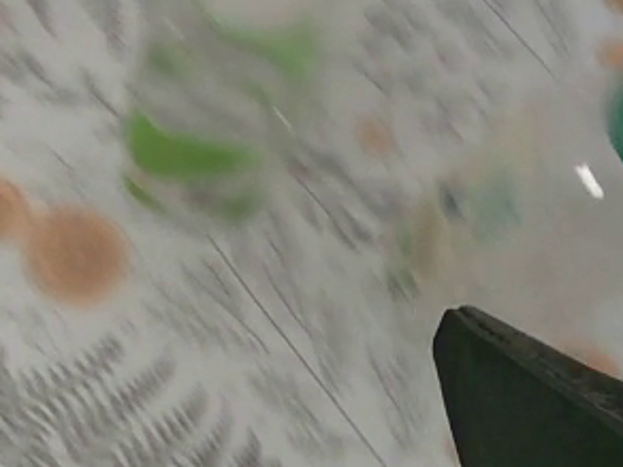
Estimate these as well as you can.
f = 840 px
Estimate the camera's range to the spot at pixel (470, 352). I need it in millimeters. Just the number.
139
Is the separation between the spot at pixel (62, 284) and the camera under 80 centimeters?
yes
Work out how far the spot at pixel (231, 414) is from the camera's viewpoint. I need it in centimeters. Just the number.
32.7
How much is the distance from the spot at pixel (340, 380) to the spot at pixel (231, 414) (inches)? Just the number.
1.8
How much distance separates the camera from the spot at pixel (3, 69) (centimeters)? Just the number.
34.5
